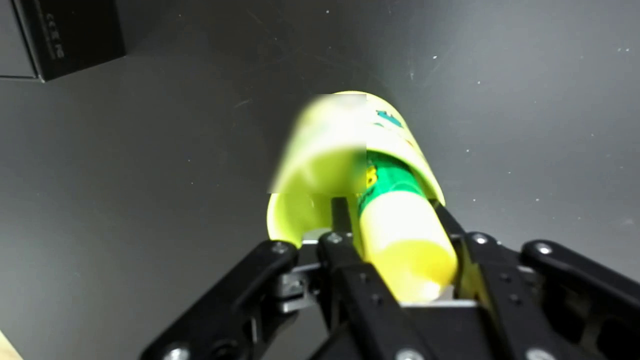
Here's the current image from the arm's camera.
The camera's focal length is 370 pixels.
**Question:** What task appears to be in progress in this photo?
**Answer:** Placing a glue stick in a cup, or removing it

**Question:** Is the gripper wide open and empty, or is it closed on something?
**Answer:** Closed on an object

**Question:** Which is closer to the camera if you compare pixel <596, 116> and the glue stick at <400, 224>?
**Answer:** the glue stick at <400, 224>

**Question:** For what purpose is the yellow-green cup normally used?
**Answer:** Holding drinks

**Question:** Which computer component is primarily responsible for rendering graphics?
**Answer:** The graphics processing unit (GPU)

